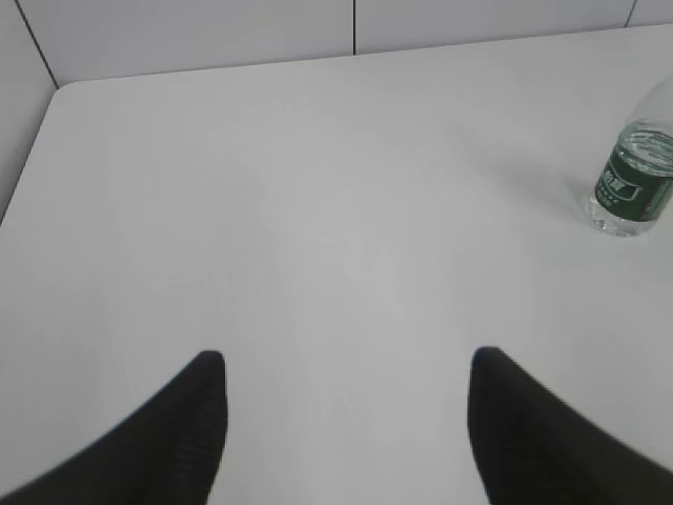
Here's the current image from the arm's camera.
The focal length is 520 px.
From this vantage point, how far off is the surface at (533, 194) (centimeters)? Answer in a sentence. The distance between the lens and the surface at (533, 194) is 51.7 centimeters.
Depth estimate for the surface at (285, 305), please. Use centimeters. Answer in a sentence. Seen from the camera, the surface at (285, 305) lies at a depth of 43.7 centimeters.
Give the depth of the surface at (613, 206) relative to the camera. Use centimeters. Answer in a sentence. Relative to the camera, the surface at (613, 206) sits at a depth of 46.1 centimeters.
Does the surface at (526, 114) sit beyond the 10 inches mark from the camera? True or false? True
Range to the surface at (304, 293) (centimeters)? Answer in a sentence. Looking through the camera, the surface at (304, 293) is about 44.6 centimeters away.
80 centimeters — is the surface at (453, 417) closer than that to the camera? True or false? True
